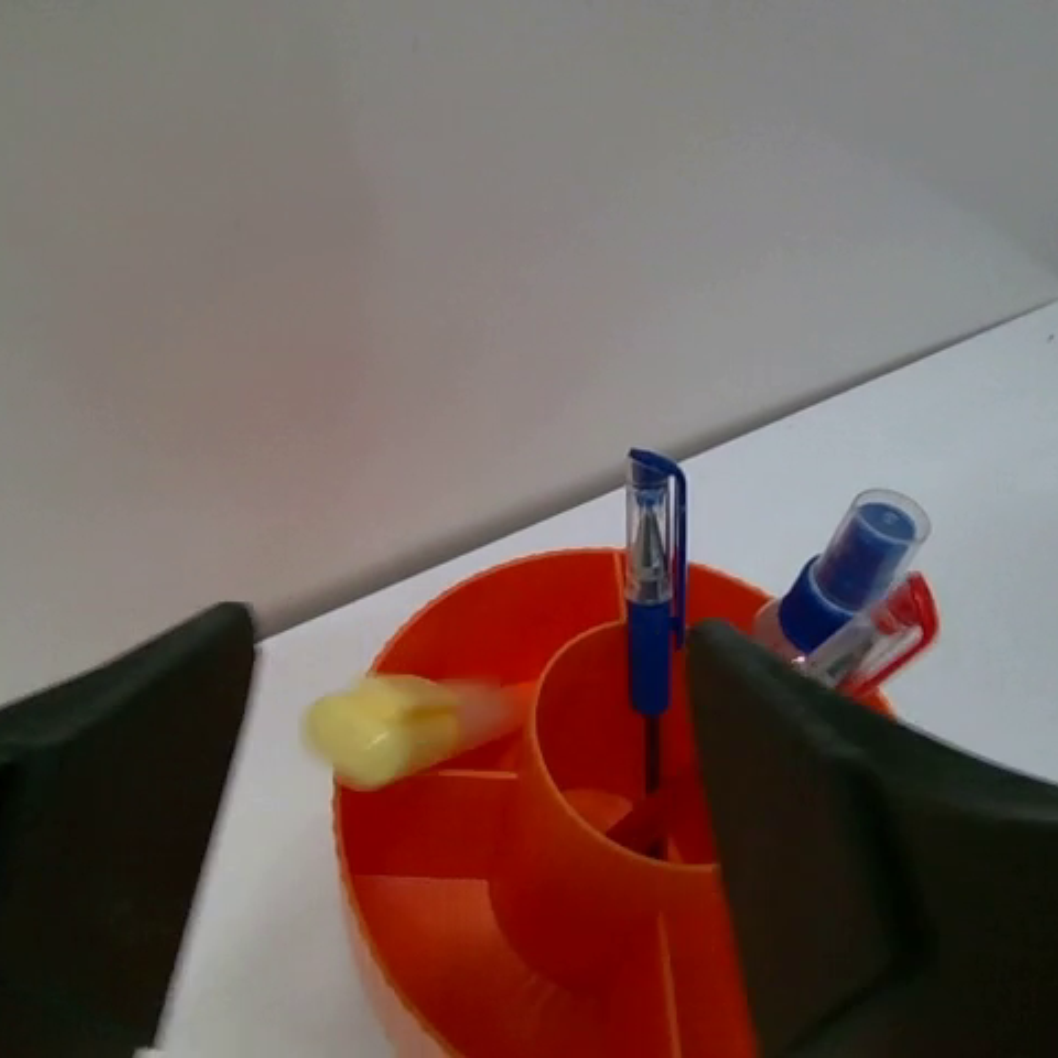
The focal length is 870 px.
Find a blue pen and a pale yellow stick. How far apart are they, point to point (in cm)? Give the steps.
Blue pen: at (653, 598), depth ≈ 19.7 cm
Pale yellow stick: at (380, 730), depth ≈ 18.5 cm
Gap across the image ≈ 6.6 cm
Depth gap = 19.7 - 18.5 = 1.2 cm
Distance = √(gap across the image² + depth gap²) = √(6.6² + 1.2²) = 6.7 cm
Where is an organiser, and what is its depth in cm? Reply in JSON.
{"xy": [437, 929], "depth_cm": 23.2}
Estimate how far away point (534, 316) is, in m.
0.299
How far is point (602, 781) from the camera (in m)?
0.226
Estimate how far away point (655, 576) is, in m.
0.195
